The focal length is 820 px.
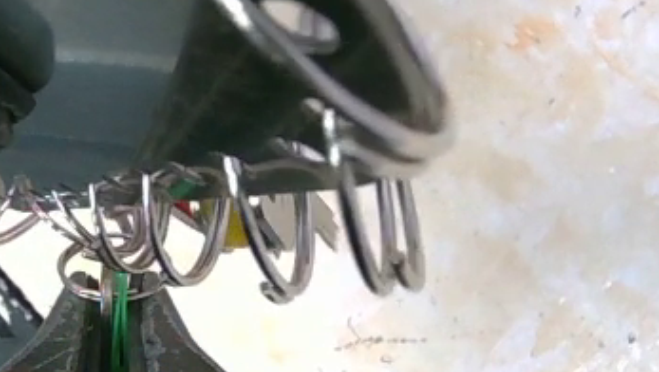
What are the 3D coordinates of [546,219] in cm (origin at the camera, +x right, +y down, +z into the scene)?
(7.0, 1.1, 29.8)

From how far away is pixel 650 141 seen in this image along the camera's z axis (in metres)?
0.293

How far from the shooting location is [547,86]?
29.7 centimetres

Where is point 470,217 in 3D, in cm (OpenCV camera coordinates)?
(4.6, 1.1, 30.2)

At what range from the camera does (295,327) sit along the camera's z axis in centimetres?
31.4

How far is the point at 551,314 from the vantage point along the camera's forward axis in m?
0.299

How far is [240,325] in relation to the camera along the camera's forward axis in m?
0.317

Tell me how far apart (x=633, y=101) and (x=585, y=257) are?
53mm

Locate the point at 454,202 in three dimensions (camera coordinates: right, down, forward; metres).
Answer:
(0.041, 0.005, 0.303)

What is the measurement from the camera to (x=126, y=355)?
100mm

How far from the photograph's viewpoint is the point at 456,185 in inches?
11.91

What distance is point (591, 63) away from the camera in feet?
0.966

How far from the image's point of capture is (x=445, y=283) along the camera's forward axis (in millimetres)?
304
